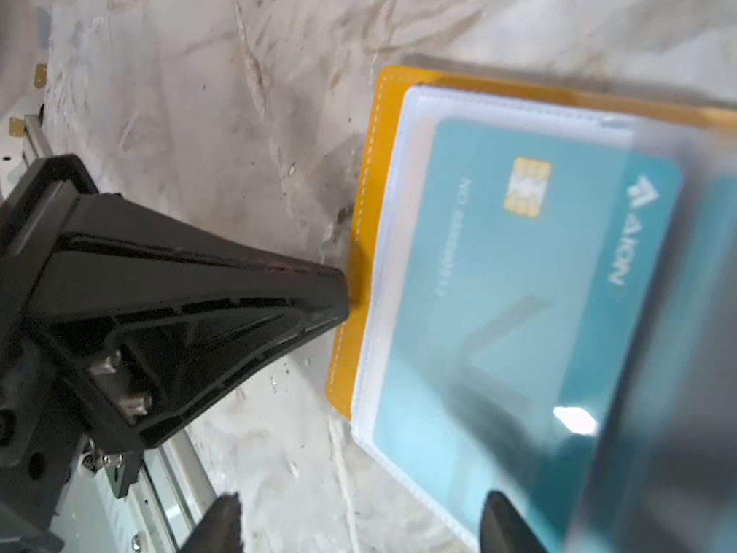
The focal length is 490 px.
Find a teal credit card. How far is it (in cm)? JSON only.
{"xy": [542, 212], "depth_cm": 10.1}
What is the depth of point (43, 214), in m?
0.14
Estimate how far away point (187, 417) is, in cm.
15.4
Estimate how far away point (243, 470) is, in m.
0.22
